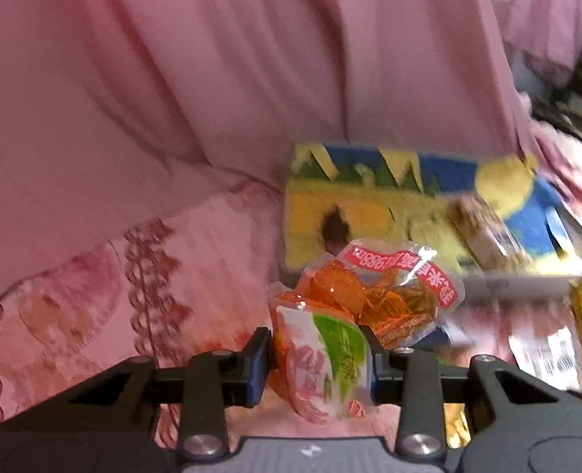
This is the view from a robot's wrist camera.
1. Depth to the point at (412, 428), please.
6.2 cm
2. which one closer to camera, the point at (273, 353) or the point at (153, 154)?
the point at (273, 353)
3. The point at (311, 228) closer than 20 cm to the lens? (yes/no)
no
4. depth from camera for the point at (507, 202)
45.2 cm
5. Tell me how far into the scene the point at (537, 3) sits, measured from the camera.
57.9 cm
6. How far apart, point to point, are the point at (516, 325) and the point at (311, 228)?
22.5 cm
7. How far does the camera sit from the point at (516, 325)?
29.3 cm
